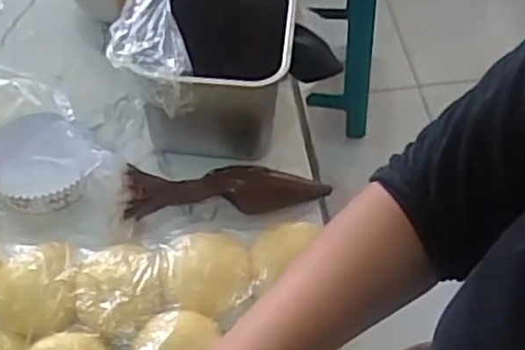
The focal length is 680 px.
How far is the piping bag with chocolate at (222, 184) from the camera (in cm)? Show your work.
Edges: (124, 189), (332, 189)
Actual size ≈ 18.5 cm
Apparent size = 332 - 124 = 208 px
Depth = focal length × actual size / apparent size = 680 × 18.5 / 208 = 60.5 cm
